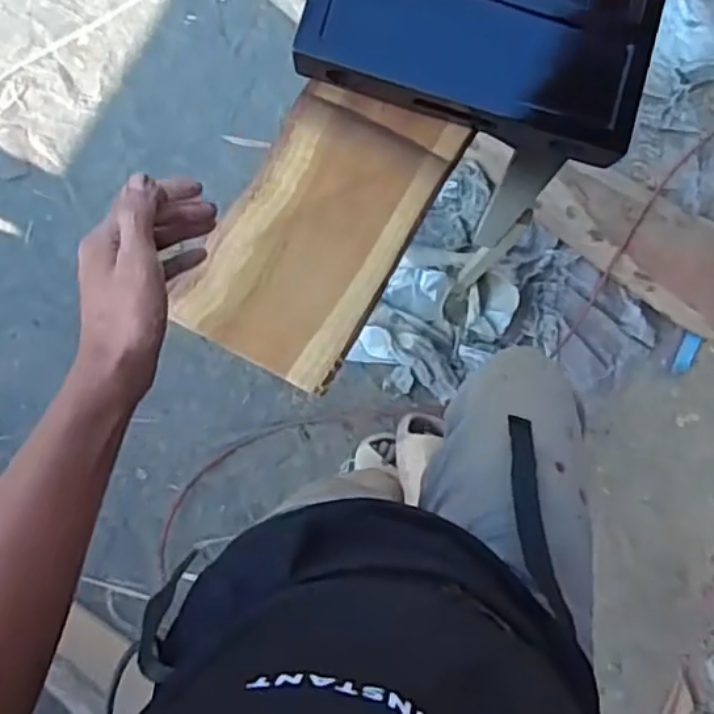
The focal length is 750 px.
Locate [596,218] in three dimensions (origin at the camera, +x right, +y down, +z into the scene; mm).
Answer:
(471, -272, 1399)

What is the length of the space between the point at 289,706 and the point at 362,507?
291 millimetres

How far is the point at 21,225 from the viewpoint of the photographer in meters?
1.421

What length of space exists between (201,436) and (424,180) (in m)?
0.882

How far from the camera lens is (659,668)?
1383 mm

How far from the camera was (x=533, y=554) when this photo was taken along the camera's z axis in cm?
58.0

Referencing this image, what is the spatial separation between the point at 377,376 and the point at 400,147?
30.99 inches

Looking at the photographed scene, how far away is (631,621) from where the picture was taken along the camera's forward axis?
140.9 cm

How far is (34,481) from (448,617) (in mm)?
255

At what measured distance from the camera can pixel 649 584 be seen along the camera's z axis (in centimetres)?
140.5

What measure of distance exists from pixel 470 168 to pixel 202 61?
0.562 meters

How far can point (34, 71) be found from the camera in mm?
1410

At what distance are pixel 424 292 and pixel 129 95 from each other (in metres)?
0.683

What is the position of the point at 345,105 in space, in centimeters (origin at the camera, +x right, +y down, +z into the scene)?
(-0.7, -23.4, 67.7)

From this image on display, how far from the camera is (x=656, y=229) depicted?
140.3 centimetres

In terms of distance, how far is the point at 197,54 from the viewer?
1.442m

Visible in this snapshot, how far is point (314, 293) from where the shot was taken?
26.84 inches

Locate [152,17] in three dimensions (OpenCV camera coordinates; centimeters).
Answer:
(-38.7, -66.2, 143.9)
